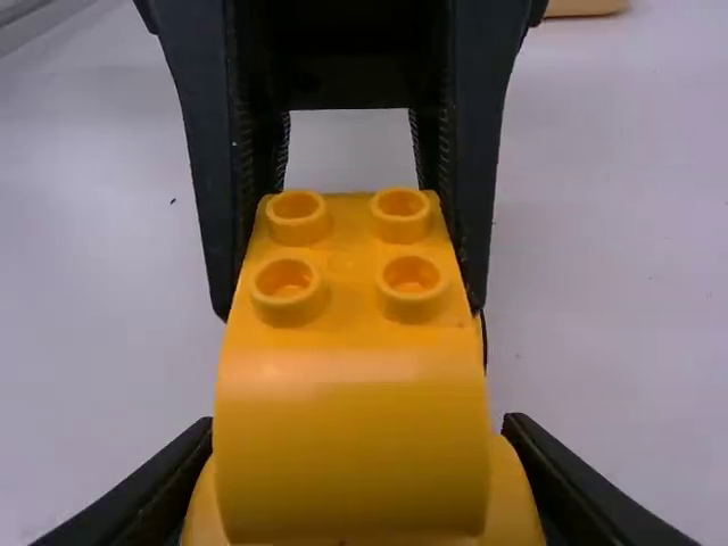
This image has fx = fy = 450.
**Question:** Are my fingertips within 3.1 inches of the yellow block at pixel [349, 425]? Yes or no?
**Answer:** yes

